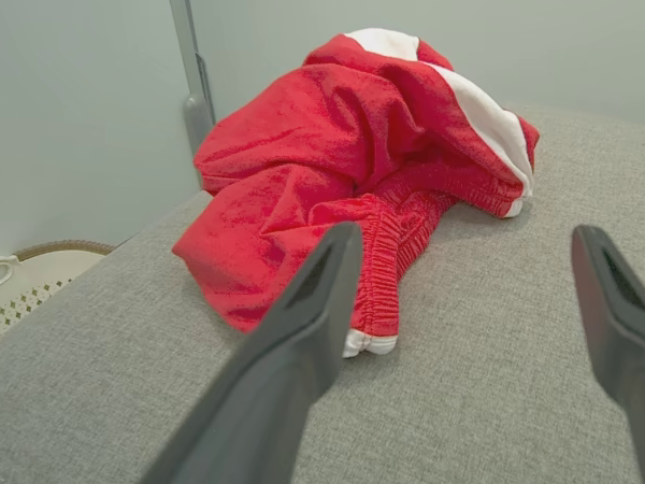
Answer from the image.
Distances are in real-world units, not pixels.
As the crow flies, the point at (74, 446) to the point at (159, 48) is 637 mm.
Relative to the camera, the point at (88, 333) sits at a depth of 307 mm.
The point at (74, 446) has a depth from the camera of 261 mm.
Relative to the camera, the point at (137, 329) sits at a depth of 299 mm.
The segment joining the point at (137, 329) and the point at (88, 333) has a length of 27 mm.
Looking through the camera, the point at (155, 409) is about 262 mm away.
